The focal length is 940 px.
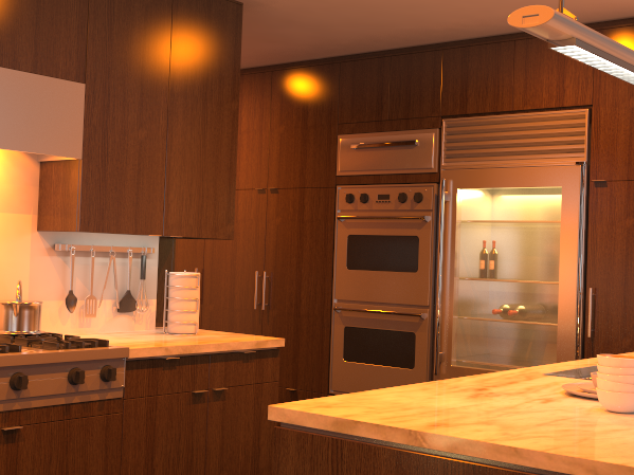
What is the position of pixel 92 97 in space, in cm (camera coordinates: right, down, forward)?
(-95, -59, 406)

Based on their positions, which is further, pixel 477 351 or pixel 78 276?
pixel 477 351

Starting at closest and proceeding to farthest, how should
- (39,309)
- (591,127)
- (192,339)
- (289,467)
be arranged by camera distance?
(289,467)
(39,309)
(192,339)
(591,127)

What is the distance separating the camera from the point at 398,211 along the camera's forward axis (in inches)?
221

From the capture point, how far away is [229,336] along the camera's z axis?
443 cm

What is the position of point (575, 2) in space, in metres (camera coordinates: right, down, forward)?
(1.26, -1.15, 4.50)

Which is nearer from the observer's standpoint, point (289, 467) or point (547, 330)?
point (289, 467)

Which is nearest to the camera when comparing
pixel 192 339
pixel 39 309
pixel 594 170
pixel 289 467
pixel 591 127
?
pixel 289 467

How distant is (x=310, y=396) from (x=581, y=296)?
6.52ft

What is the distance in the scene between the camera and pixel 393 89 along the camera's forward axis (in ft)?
18.6

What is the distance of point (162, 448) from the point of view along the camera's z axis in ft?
12.9

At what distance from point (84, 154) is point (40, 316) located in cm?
70

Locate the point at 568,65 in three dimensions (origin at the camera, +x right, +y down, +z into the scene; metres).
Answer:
(1.34, -0.92, 4.89)

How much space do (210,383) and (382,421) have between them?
2.00 meters

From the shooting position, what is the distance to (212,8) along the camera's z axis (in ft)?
15.0

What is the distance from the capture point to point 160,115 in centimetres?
434

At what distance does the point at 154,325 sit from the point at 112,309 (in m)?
0.26

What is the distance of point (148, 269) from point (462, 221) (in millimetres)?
1774

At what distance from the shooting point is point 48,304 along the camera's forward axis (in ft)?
14.0

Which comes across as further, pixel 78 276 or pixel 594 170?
pixel 594 170

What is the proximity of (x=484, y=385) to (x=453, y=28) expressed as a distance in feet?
8.99

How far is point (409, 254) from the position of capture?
5.52 metres

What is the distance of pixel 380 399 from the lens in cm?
259
